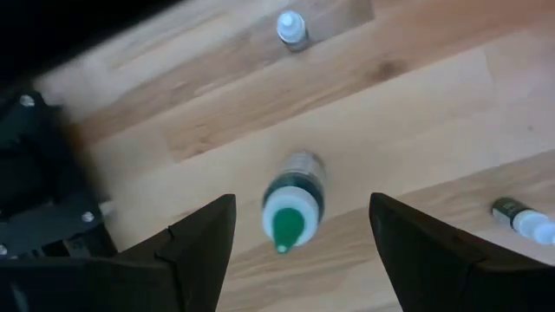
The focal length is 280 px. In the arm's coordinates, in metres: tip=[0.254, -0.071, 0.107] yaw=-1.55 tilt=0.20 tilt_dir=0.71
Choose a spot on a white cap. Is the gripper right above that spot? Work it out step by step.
White cap: at (291, 27)
Where the gripper would land: (310, 164)
Gap right in the image ≈ -0.014 m
Gap up in the image ≈ 0.086 m
Image right, in the arm's axes = (cos(yaw), sin(yaw)) = (cos(-1.55), sin(-1.55)) = (0.021, -1.000)
Image up, in the arm's axes = (-sin(yaw), cos(yaw)) = (1.000, 0.021)
Move = gap right × image right + gap up × image up = -0.014 × (0.021, -1.000) + 0.086 × (1.000, 0.021) = (0.086, 0.016) m
New position = tip + move = (0.254, -0.071) + (0.086, 0.016) = (0.340, -0.055) m
Length of the move = √(0.086² + 0.016²) = 0.087 m
Lined up (within 0.02 m)? 0.087 ≥ 0.02, so no
